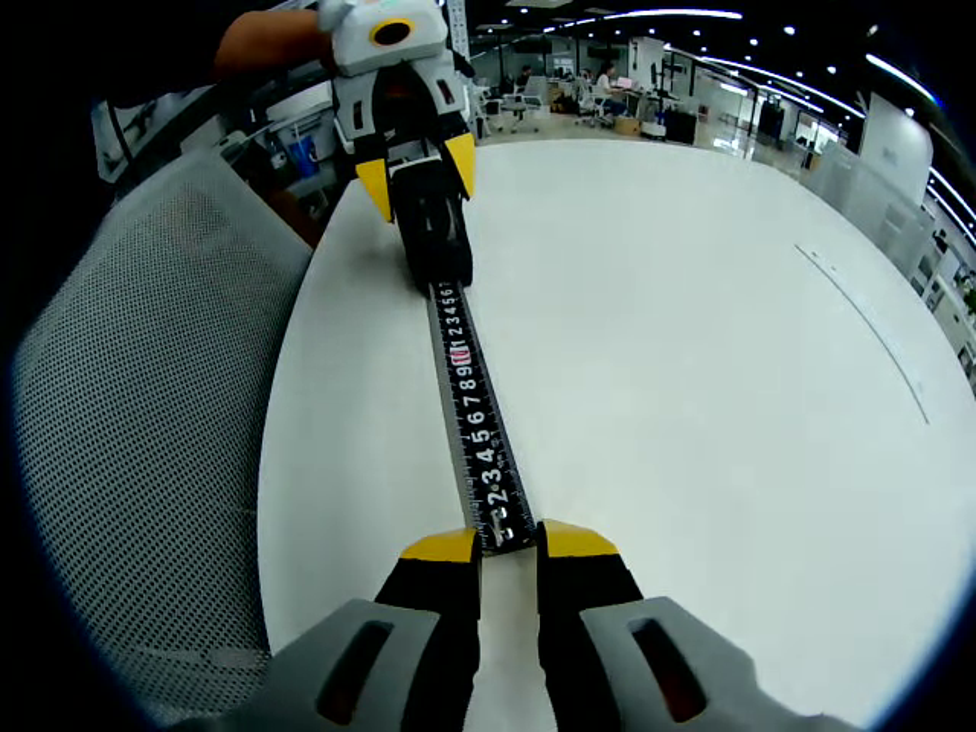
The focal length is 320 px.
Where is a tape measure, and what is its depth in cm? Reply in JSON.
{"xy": [490, 484], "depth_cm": 13.3}
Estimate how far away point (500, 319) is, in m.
0.206
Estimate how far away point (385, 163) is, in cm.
17.8
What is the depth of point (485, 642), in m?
0.100
